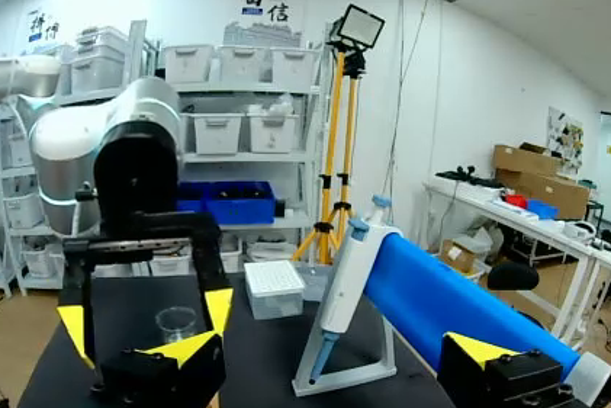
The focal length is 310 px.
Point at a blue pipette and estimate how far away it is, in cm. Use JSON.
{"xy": [346, 285], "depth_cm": 29.0}
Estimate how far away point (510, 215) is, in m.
1.65
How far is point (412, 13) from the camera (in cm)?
223.3
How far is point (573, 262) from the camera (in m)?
2.92
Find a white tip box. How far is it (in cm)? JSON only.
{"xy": [273, 286], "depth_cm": 57.5}
